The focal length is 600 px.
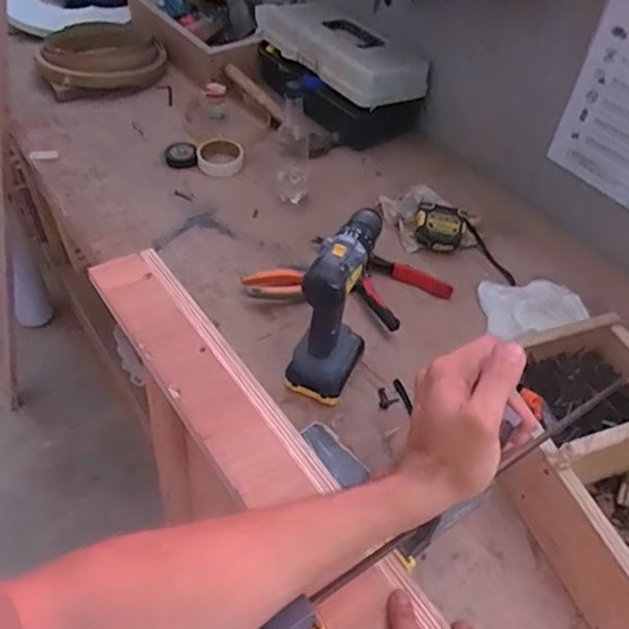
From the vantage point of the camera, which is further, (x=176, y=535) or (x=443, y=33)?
(x=443, y=33)

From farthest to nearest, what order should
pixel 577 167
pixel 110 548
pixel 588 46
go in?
1. pixel 577 167
2. pixel 588 46
3. pixel 110 548

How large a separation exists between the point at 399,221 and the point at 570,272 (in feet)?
0.996

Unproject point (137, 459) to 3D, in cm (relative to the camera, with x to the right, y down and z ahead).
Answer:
(-48.3, 39.5, 164.7)

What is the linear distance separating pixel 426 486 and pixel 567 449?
0.314 metres

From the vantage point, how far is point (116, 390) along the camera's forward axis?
1700 millimetres

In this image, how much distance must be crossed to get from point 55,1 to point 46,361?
36.62 inches

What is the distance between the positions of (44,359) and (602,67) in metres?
1.526

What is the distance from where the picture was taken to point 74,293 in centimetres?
171.7

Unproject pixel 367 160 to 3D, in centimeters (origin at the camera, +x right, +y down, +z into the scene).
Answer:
(10.4, -30.1, 117.7)

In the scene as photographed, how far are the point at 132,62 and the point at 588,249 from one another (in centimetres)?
95.8

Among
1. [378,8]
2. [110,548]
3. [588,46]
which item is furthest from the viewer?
[378,8]

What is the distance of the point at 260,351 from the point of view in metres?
0.862

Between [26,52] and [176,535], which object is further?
[26,52]

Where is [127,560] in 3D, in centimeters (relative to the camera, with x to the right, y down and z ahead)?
(-11.1, 14.6, 35.7)

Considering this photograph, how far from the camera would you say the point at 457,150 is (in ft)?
3.752

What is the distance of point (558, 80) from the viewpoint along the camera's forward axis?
3.332ft

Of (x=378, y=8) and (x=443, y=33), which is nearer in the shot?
(x=443, y=33)

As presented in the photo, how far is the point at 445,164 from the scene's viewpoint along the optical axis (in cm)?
115.6

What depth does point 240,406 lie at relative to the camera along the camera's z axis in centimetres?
57.3

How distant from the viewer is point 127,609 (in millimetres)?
340

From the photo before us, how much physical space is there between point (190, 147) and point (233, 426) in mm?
736

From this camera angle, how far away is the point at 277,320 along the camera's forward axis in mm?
887
